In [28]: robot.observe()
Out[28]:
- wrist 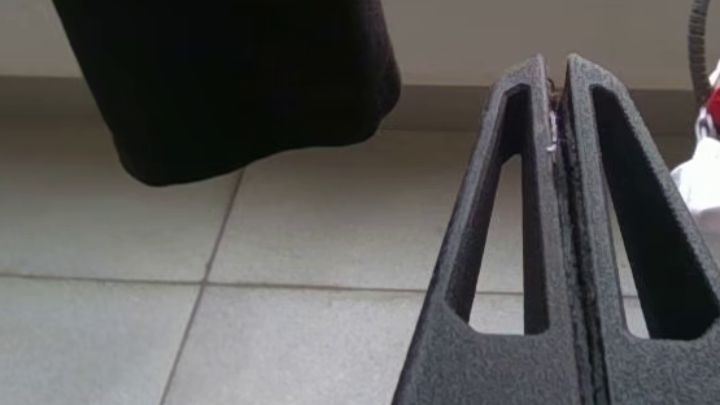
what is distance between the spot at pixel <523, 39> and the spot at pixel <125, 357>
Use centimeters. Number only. 54
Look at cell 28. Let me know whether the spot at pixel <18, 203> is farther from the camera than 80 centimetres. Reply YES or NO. YES
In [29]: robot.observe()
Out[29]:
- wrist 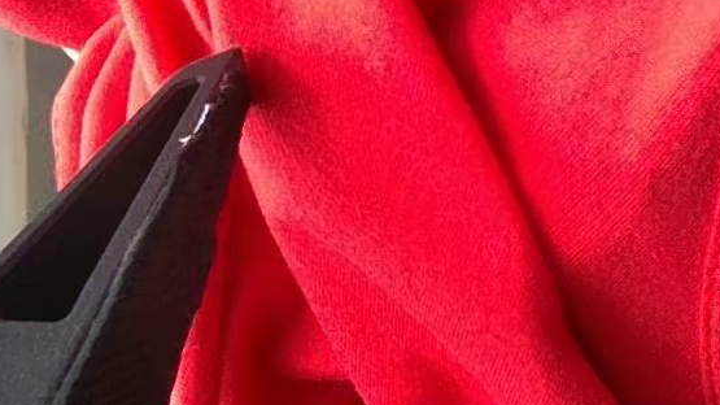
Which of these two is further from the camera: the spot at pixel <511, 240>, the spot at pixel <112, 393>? spot at pixel <511, 240>
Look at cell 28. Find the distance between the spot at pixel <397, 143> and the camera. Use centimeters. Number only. 106
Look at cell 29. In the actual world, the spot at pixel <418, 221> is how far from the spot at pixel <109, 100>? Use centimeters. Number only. 8
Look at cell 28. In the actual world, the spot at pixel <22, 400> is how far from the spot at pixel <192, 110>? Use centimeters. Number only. 69
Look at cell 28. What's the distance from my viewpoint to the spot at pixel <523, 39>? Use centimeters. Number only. 94
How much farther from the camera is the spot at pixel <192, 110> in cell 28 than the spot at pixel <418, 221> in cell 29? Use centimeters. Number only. 21
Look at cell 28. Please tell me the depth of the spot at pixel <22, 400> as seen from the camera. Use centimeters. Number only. 91
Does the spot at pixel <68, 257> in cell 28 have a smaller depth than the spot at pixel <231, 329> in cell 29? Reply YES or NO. NO
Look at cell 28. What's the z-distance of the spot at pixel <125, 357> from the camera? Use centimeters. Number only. 93
